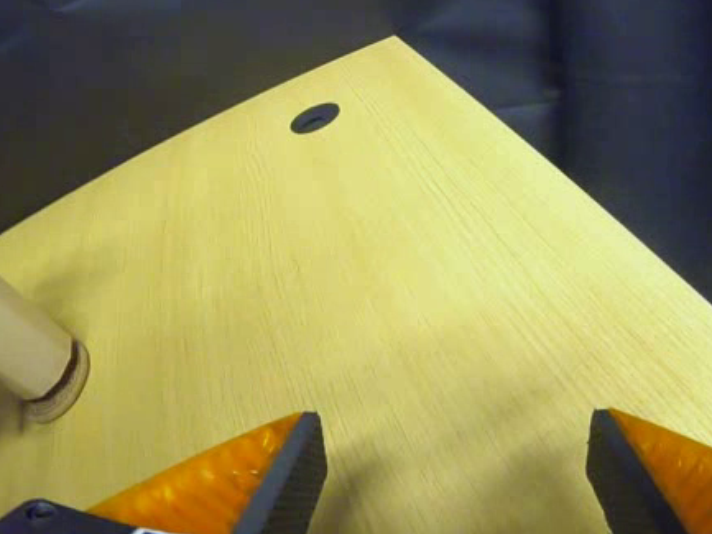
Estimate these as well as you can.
depth to the spot at pixel [61, 17] ... 17.4 inches
the spot at pixel [153, 38] range from camera ... 20.0 inches
the coaster at [68, 385] distance from the cup at [10, 339] ... 2.5 inches
the coaster at [68, 385] range from camera ... 14.4 inches
the spot at pixel [453, 22] range from camera ... 22.6 inches
the cup at [10, 339]/the spot at pixel [671, 294] farther from lens ... The cup at [10, 339]
